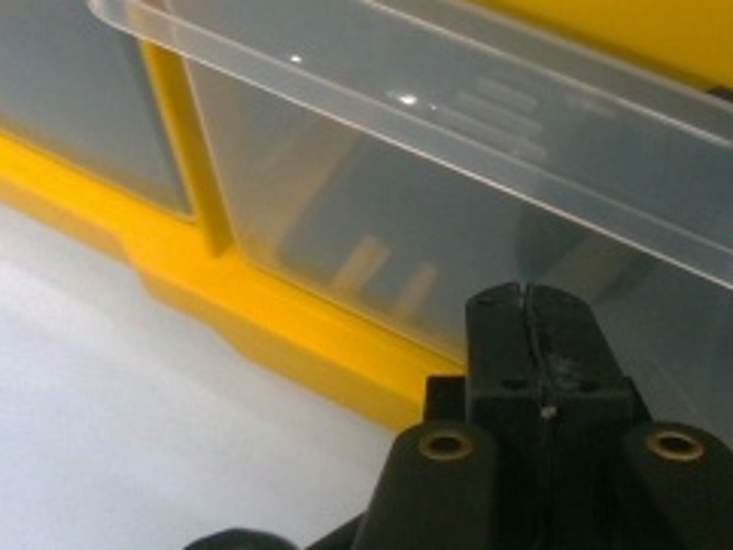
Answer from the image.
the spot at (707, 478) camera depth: 6.2 cm
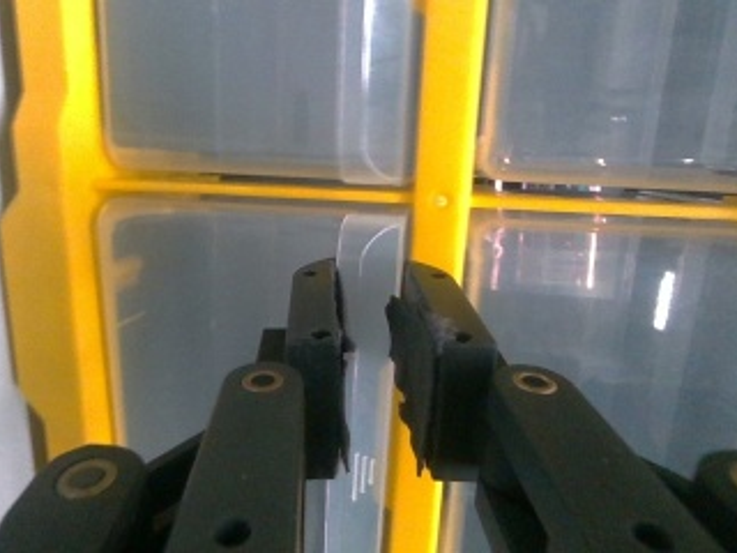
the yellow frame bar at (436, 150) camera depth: 10.6 cm
